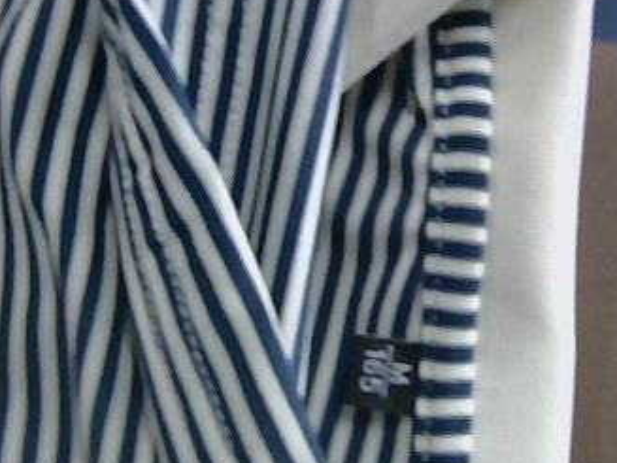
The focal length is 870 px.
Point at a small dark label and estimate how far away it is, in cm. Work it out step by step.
Pixel: (383, 365)
Opposite edges: (349, 368), (418, 380)
Apparent span = sqrt((418 - 349)**2 + (380 - 368)**2) = 70 px
Physical span ~ 1.3 cm
Depth = focal length * physical span / apparent span = 870 * 1.3 / 70 = 16.2 cm
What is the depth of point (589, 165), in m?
0.175
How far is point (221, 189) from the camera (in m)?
0.154
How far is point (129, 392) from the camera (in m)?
0.162
